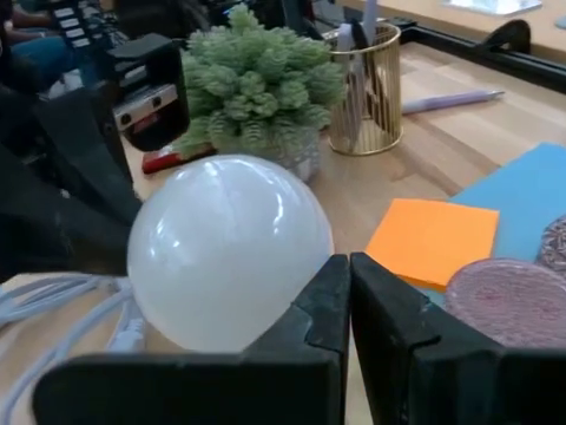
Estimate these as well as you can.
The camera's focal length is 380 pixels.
- Range to the surface at column 145, row 223? I need it in centimetres.
- 12.8 centimetres
- Quick check: how far is the surface at column 520, row 256 from the surface at column 342, row 135? I need it in centimetres.
- 19.6 centimetres
- How far into the scene is the surface at column 204, row 191, counting from the camera? I need it in centimetres.
- 12.9 centimetres
- Guess how far the surface at column 84, row 117 is from the lens. I need it in centimetres.
- 15.7 centimetres
- Which sits closer to the camera, the surface at column 142, row 48 or the surface at column 561, row 133, in this frame?
- the surface at column 142, row 48
- Quick sanity check: the surface at column 342, row 135 more than 50 centimetres out from the camera? Return a boolean.
- false
